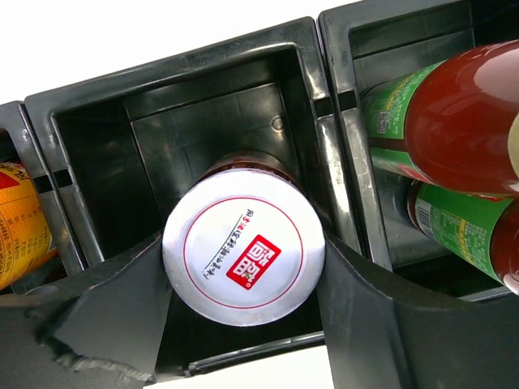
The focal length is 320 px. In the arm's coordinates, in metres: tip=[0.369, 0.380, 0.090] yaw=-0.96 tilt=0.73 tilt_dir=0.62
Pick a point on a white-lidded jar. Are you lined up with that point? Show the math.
White-lidded jar: pixel (243, 255)
Spot straight below the gripper: (246, 234)
Offset right in the picture ≈ 0.000 m
Offset up in the picture ≈ 0.000 m
Picture right, in the arm's axes = (cos(yaw), sin(yaw)) = (cos(-0.96), sin(-0.96)) = (0.574, -0.819)
Picture up, in the arm's axes = (-sin(yaw), cos(yaw)) = (0.819, 0.574)
Move = offset right · picture right + offset up · picture up = 0.000 · (0.574, -0.819) + 0.000 · (0.819, 0.574) = (0.000, 0.000) m
Target = tip + move = (0.369, 0.380) + (0.000, 0.000) = (0.369, 0.380) m
Length of the move = √(0.000² + 0.000²) = 0.000 m
Lined up (within 0.02 m)? 0.000 < 0.02, so yes
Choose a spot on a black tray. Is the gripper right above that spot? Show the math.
Black tray: pixel (203, 57)
Spot straight below the gripper: (246, 234)
Offset right in the picture ≈ -0.017 m
Offset up in the picture ≈ 0.075 m
Picture right, in the arm's axes = (cos(yaw), sin(yaw)) = (cos(-0.96), sin(-0.96)) = (0.574, -0.819)
Picture up, in the arm's axes = (-sin(yaw), cos(yaw)) = (0.819, 0.574)
Move = offset right · picture right + offset up · picture up = -0.017 · (0.574, -0.819) + 0.075 · (0.819, 0.574) = (0.052, 0.057) m
Target = tip + move = (0.369, 0.380) + (0.052, 0.057) = (0.421, 0.437) m
Length of the move = √(0.052² + 0.057²) = 0.077 m
Lined up (within 0.02 m)? 0.077 ≥ 0.02, so no
